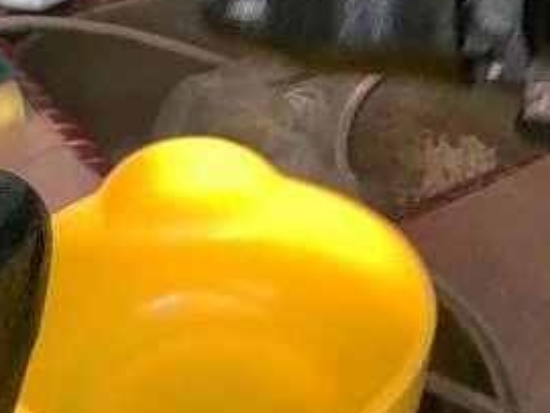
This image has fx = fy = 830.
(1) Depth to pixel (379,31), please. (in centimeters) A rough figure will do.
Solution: From the viewpoint of this photo, pixel (379,31) is 20 cm away.
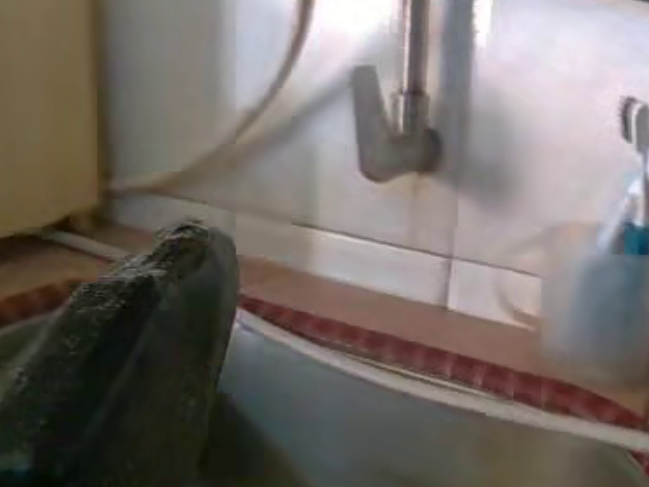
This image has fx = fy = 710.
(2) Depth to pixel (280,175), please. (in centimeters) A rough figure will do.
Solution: From the viewpoint of this photo, pixel (280,175) is 53 cm away.
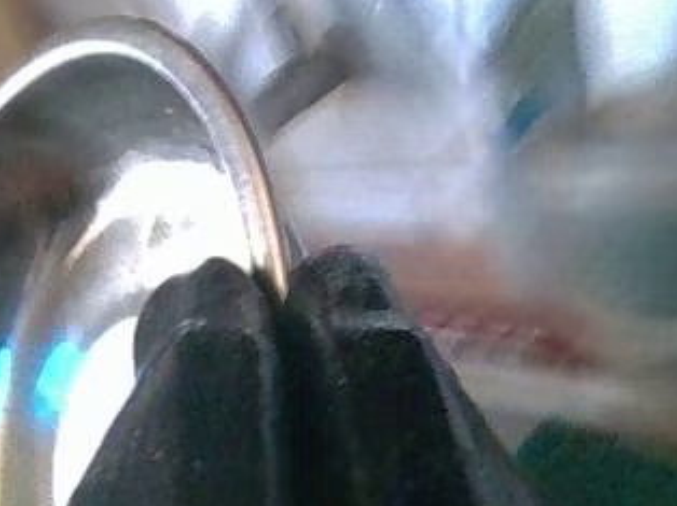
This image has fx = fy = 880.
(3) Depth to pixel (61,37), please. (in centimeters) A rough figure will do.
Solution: From the viewpoint of this photo, pixel (61,37) is 15 cm away.
